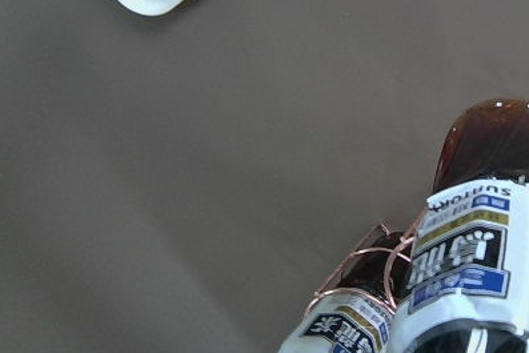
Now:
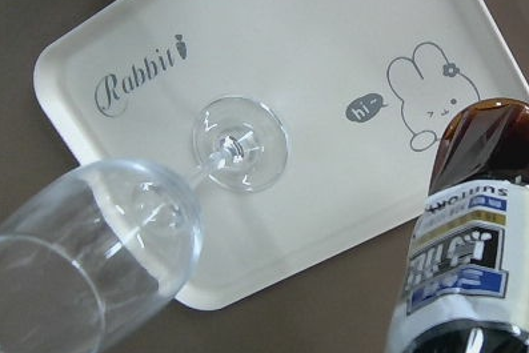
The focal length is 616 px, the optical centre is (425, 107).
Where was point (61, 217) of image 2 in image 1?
out of view
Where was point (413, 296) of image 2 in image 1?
on the gripper
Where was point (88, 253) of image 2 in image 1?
out of view
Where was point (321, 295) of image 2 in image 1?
out of view
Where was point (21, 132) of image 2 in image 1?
out of view
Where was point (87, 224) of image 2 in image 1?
out of view
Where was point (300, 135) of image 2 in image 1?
out of view
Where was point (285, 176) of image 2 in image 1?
out of view
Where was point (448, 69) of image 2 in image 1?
out of view
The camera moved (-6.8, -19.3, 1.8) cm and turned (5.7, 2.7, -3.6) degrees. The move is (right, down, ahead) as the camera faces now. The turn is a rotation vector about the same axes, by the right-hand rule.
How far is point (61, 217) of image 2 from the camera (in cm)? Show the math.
Same point in image 1: out of view, so can't triangulate
Estimated depth: about 24.9 cm
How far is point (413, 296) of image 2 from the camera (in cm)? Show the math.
Same point in image 1: it moves with the camera, so can't triangulate
Estimated depth: about 11.9 cm
